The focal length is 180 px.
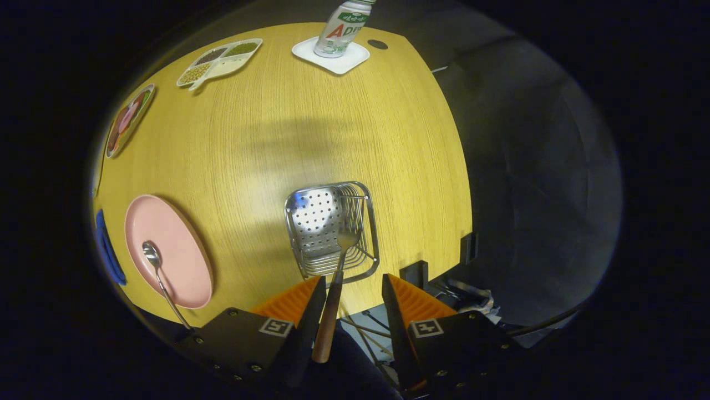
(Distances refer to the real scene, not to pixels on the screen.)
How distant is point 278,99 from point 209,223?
23.5 cm

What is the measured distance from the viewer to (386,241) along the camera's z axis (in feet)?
0.966

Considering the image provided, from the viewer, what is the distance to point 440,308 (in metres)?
0.086

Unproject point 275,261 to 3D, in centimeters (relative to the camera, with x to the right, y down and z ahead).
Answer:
(-11.7, 8.8, 22.7)

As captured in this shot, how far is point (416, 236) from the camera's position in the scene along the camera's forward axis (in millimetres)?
320

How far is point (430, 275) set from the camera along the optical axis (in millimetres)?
343

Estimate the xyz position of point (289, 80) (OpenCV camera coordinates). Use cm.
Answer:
(-11.9, -24.7, 21.8)

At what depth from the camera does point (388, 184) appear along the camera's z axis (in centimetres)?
29.2

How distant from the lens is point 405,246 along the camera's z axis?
310 mm

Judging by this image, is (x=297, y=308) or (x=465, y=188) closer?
(x=297, y=308)

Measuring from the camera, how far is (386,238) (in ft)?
0.965

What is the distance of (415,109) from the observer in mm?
312

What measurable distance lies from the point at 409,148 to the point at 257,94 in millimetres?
287

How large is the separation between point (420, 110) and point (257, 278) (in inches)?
17.98

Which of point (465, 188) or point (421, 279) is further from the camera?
point (465, 188)

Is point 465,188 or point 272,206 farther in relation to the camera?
point 465,188

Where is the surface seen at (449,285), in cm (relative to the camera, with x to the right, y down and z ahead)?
(61.9, 61.7, 102.9)

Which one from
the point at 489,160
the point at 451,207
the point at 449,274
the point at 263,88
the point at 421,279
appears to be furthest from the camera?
the point at 449,274

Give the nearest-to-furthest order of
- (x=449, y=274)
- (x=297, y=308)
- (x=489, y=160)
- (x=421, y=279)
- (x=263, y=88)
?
1. (x=297, y=308)
2. (x=263, y=88)
3. (x=421, y=279)
4. (x=489, y=160)
5. (x=449, y=274)

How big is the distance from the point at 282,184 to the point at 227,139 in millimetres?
118

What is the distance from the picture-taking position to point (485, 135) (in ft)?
1.689

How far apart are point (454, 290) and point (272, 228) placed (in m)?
1.228

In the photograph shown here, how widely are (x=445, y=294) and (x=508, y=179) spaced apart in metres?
0.862
